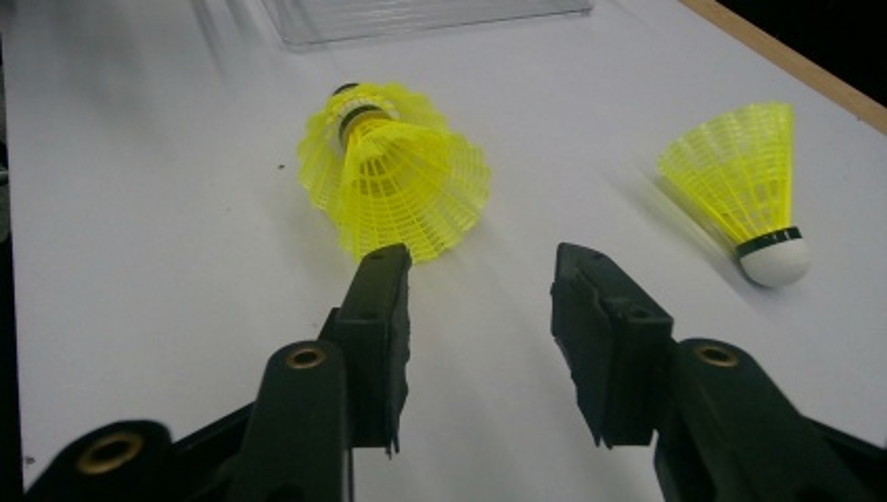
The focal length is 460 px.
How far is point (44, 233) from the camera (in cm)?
18.4
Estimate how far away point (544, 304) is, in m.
0.198
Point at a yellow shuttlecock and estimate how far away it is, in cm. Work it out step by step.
Location: (724, 164)
Edges: (722, 115), (740, 265)
Size in pixels = sqrt((740 - 722)**2 + (265 - 115)**2) = 151 px
True size ~ 7.2 cm
Depth = focal length * true size / size in pixels = 460 * 7.2 / 151 = 21.9 cm
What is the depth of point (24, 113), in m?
0.219
